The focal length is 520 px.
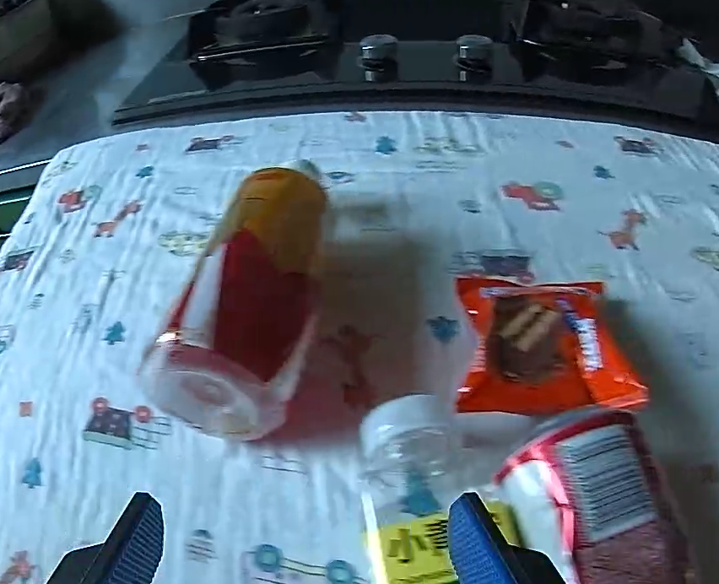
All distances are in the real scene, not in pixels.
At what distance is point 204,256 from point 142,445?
0.344ft

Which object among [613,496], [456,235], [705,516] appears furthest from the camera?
[456,235]

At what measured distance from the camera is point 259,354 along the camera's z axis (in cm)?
20.4

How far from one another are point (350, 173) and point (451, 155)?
81 millimetres

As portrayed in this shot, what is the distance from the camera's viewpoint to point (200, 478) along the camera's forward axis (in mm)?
230

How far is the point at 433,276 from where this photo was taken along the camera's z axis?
0.31 m

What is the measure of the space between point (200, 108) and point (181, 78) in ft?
0.40

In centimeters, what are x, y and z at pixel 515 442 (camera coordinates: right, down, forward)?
(7.5, 6.8, 23.0)

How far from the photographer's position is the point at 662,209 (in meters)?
0.34

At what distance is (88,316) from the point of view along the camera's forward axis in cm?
31.4

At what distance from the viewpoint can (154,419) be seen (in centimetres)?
25.5

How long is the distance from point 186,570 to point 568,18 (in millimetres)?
698

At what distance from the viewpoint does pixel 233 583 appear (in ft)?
0.64

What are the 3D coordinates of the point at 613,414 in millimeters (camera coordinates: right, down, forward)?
(92, 40, 166)

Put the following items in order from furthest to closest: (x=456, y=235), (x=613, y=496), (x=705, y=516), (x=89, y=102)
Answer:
(x=89, y=102) > (x=456, y=235) > (x=705, y=516) > (x=613, y=496)

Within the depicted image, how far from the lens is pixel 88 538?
209mm

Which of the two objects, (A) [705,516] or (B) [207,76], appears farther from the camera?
(B) [207,76]

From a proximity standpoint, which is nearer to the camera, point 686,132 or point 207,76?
point 686,132

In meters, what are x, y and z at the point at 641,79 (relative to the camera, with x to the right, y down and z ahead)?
(0.345, -0.268, 0.529)

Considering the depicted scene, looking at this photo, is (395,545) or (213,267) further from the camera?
(213,267)

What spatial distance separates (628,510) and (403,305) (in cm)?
17.5

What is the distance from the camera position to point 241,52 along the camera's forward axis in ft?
2.08

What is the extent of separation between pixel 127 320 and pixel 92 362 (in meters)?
0.04
